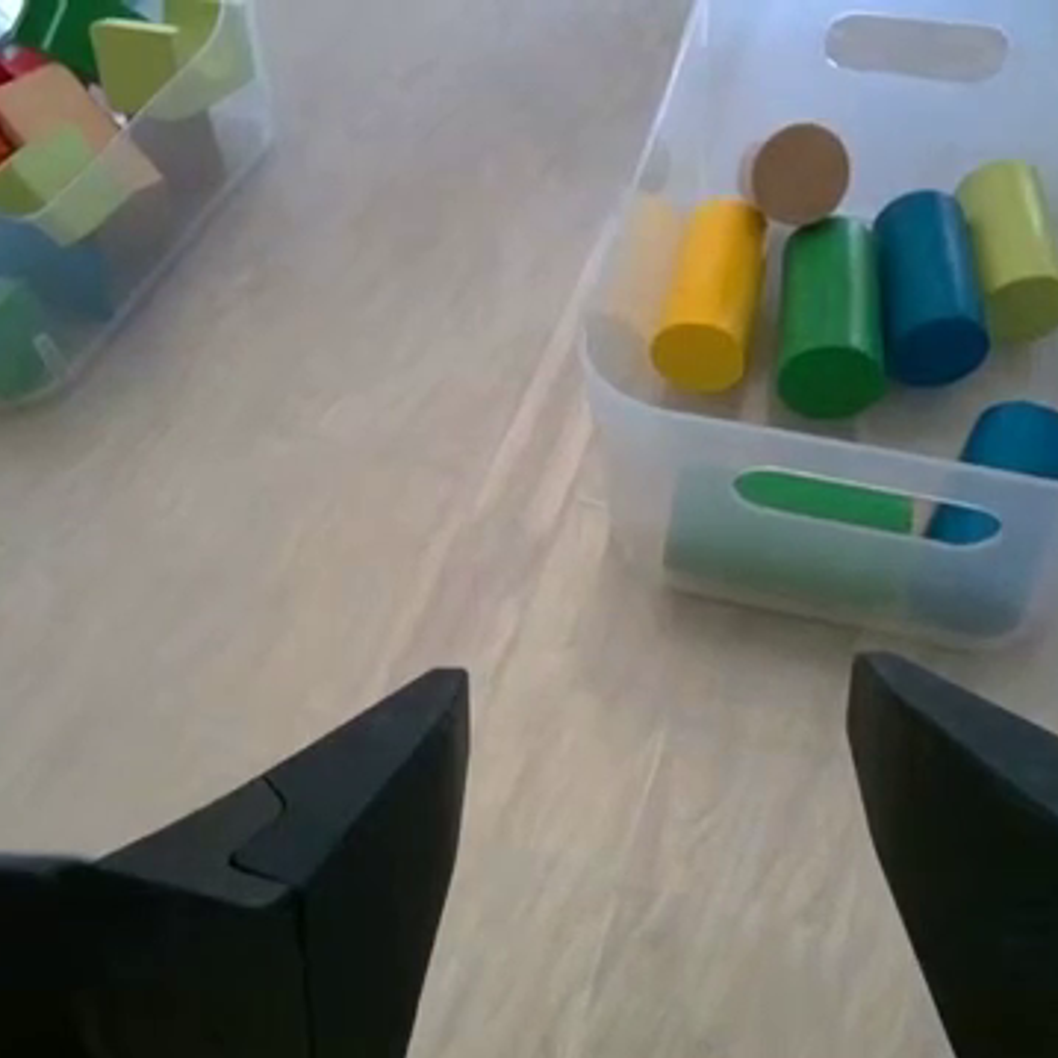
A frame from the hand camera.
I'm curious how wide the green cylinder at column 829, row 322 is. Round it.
3 cm
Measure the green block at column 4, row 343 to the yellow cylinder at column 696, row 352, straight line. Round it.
22 cm
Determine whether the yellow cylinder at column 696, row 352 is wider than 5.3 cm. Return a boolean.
False
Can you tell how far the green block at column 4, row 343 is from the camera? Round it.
30 cm
